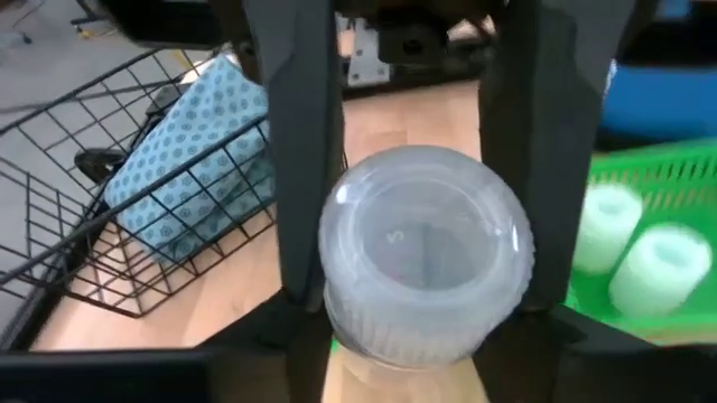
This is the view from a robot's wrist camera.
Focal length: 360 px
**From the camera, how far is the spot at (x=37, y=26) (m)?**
Relative to the camera, the spot at (x=37, y=26) sits at a depth of 4.268 metres.

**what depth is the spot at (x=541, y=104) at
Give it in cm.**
Looking through the camera, the spot at (x=541, y=104) is about 6.6 centimetres away.

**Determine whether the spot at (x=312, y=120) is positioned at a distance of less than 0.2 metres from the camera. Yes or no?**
yes

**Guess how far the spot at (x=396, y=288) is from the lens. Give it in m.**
The spot at (x=396, y=288) is at a depth of 0.060 metres.

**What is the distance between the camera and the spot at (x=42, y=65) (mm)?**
The camera is separated from the spot at (x=42, y=65) by 3459 millimetres.

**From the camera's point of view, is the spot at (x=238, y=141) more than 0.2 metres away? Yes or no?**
yes

